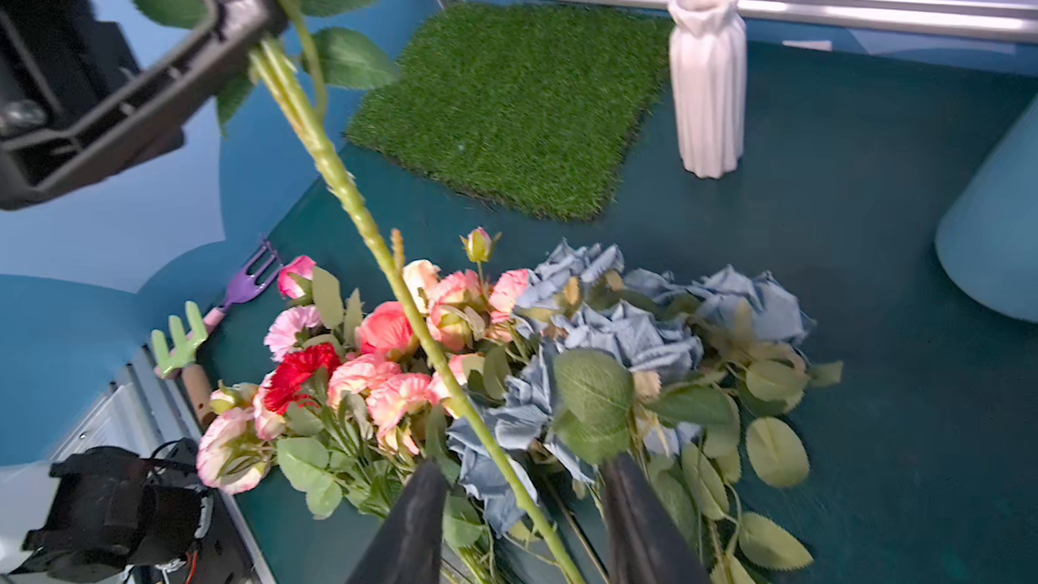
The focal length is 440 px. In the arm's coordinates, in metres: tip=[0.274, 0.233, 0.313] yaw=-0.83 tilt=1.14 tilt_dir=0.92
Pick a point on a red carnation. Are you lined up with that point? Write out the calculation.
Red carnation: at (297, 367)
Going straight down, the gripper lands at: (664, 566)
Gap right in the picture ≈ -0.297 m
Gap up in the picture ≈ 0.139 m
Picture right, in the arm's axes = (cos(yaw), sin(yaw)) = (cos(-0.83), sin(-0.83)) = (0.675, -0.738)
Picture up, in the arm's axes = (-sin(yaw), cos(yaw)) = (0.738, 0.675)
Move = gap right × picture right + gap up × picture up = -0.297 × (0.675, -0.738) + 0.139 × (0.738, 0.675) = (-0.098, 0.313) m
New position = tip + move = (0.274, 0.233) + (-0.098, 0.313) = (0.176, 0.546) m
Distance to move = √((-0.098)² + 0.313²) = 0.328 m
Lined up (within 0.02 m)? 0.328 ≥ 0.02, so no
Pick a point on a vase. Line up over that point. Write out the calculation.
Vase: at (707, 38)
Going straight down, the gripper lands at: (664, 566)
Gap right in the picture ≈ 0.105 m
Gap up in the picture ≈ 0.301 m
Picture right, in the arm's axes = (cos(yaw), sin(yaw)) = (cos(-0.83), sin(-0.83)) = (0.675, -0.738)
Picture up, in the arm's axes = (-sin(yaw), cos(yaw)) = (0.738, 0.675)
Move = gap right × picture right + gap up × picture up = 0.105 × (0.675, -0.738) + 0.301 × (0.738, 0.675) = (0.293, 0.126) m
New position = tip + move = (0.274, 0.233) + (0.293, 0.126) = (0.567, 0.359) m
Distance to move = √(0.293² + 0.126²) = 0.319 m
Lined up before moving (within 0.02 m)? 0.319 ≥ 0.02, so no
